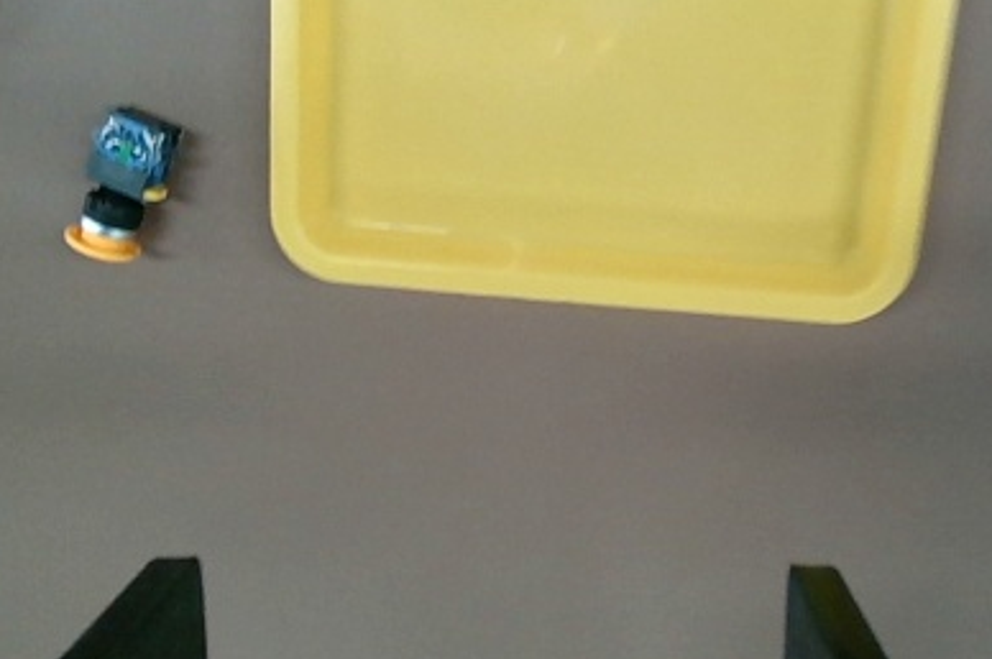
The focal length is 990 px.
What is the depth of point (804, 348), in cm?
54.2
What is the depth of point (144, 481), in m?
0.583
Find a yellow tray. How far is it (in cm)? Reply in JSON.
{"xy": [617, 279], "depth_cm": 51.3}
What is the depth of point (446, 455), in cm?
56.8
